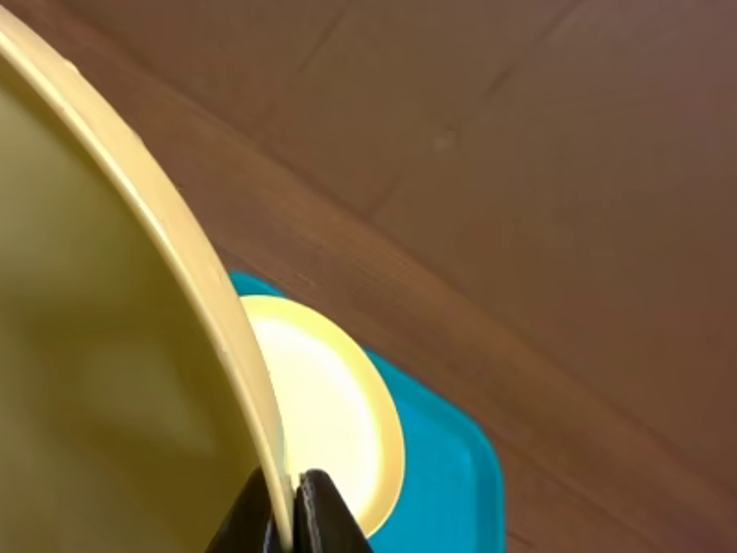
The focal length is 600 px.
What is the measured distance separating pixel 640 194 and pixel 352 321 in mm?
304

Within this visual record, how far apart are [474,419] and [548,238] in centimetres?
20.7

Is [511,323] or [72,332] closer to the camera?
[72,332]

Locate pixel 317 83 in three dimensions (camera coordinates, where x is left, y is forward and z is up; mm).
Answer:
(50, 570, 183)

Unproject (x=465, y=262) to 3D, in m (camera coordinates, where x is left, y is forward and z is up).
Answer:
(-0.103, 0.679, 0.015)

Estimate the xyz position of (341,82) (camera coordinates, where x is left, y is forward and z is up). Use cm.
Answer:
(2.7, 56.7, 18.3)

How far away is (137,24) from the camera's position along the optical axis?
1.804ft

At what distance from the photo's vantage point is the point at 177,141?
52.9cm

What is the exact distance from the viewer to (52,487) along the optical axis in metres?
0.120

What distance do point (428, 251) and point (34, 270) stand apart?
587mm

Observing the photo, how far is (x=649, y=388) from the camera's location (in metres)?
0.760

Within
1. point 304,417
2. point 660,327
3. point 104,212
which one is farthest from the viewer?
point 660,327

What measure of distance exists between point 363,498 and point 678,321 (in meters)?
0.446

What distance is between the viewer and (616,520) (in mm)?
624

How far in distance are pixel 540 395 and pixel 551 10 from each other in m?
0.382

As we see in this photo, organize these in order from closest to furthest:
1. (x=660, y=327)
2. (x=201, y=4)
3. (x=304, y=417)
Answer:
(x=304, y=417) → (x=201, y=4) → (x=660, y=327)

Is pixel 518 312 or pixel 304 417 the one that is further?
pixel 518 312

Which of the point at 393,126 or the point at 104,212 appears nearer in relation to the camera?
the point at 104,212

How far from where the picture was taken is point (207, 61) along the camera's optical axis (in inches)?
22.32

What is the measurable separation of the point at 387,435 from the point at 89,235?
1.274 feet

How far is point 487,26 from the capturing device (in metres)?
0.527

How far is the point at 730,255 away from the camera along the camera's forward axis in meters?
0.637

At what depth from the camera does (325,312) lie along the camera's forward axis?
524 millimetres
